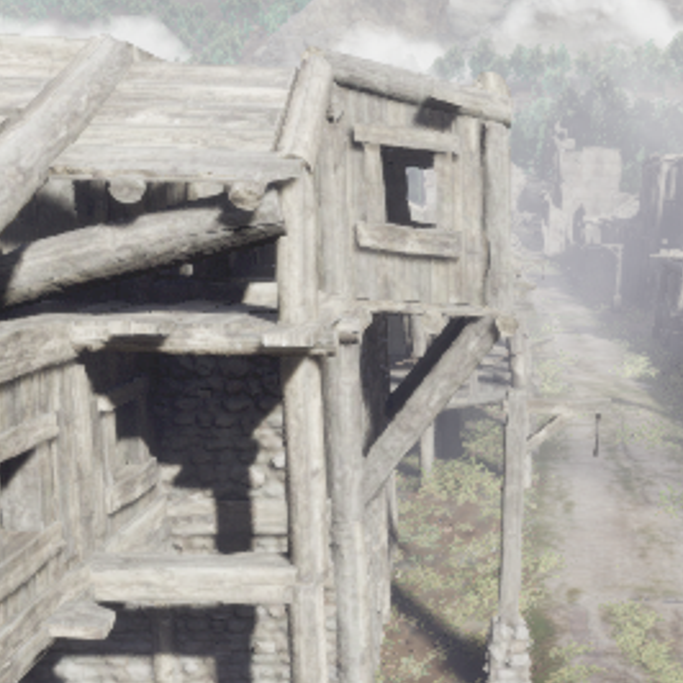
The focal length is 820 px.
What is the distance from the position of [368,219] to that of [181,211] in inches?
112

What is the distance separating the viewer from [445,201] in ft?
35.5

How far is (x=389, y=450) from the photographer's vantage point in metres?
11.4

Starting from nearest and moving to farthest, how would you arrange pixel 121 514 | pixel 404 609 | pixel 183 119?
pixel 183 119 → pixel 121 514 → pixel 404 609

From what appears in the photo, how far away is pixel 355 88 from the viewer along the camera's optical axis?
10812mm

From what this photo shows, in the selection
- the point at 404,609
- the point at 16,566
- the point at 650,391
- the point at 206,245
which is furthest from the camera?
the point at 650,391

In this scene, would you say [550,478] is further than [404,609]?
Yes

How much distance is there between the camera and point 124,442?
1111 centimetres

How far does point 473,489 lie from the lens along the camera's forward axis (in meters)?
19.5

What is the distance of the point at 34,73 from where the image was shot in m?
10.8

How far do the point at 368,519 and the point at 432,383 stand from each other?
2824 mm

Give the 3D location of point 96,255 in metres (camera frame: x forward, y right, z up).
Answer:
(9.01, -2.35, 0.81)

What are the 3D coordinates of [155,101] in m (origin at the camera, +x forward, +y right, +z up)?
(10.06, -1.95, 2.62)

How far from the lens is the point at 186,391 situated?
11579mm

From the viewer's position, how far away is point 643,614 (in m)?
13.4

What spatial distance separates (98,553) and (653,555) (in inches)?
426

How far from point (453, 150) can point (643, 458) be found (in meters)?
13.8

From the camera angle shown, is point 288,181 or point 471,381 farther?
point 471,381

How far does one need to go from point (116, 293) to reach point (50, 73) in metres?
2.64

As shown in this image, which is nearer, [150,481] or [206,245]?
[206,245]

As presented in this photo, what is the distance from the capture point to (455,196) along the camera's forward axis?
10822mm

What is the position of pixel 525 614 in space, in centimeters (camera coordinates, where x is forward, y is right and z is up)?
(1418, 333, -497)

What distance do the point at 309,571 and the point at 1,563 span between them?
3.00m
